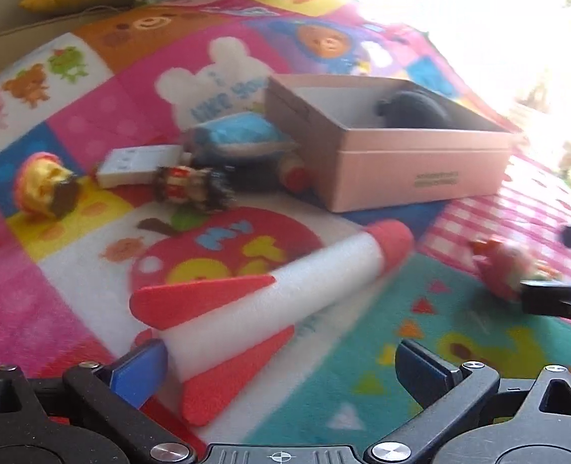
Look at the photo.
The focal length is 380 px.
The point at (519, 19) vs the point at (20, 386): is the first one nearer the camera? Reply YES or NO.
NO.
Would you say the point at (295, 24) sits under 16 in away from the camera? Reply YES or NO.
NO.
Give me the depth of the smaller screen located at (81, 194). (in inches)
I don't see a smaller screen.
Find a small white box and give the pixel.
(138, 164)
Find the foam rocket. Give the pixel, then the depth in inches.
(279, 292), 6.7 in
